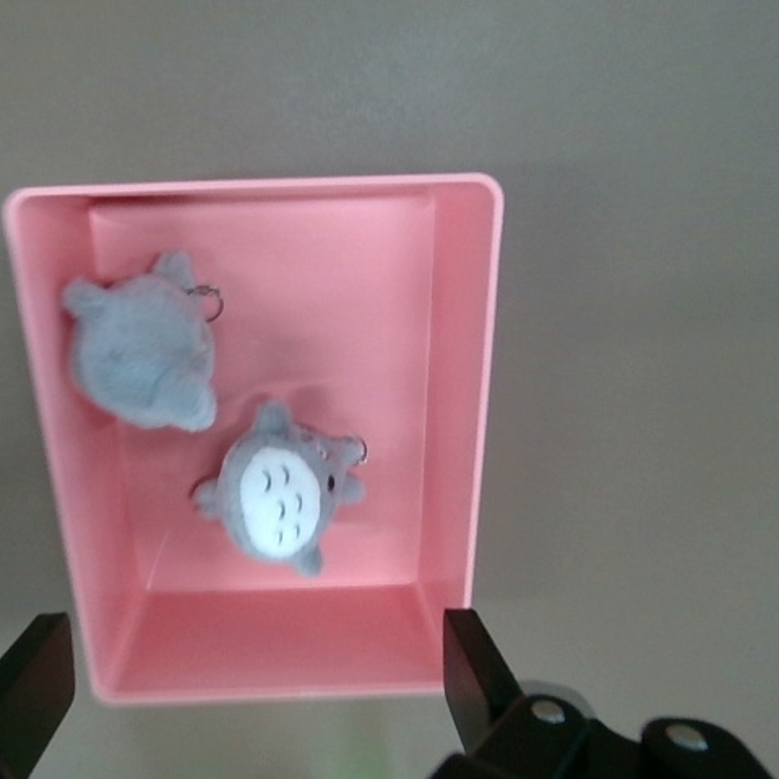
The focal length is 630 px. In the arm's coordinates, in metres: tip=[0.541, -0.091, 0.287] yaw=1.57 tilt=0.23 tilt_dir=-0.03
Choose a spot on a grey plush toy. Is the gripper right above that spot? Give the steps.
Grey plush toy: at (279, 490)
Going straight down, the gripper lands at: (280, 342)
Gap right in the image ≈ -0.001 m
Gap up in the image ≈ -0.077 m
Image right, in the arm's axes = (cos(yaw), sin(yaw)) = (cos(1.57), sin(1.57)) = (0.001, 1.000)
Image up, in the arm's axes = (-sin(yaw), cos(yaw)) = (-1.000, 0.001)
Move = gap right × image right + gap up × image up = -0.001 × (0.001, 1.000) + (-0.077) × (-1.000, 0.001) = (0.077, -0.001) m
New position = tip + move = (0.541, -0.091) + (0.077, -0.001) = (0.618, -0.092) m
Length of the move = √(0.077² + (-0.001)²) = 0.077 m
Lined up (within 0.02 m)? 0.077 ≥ 0.02, so no
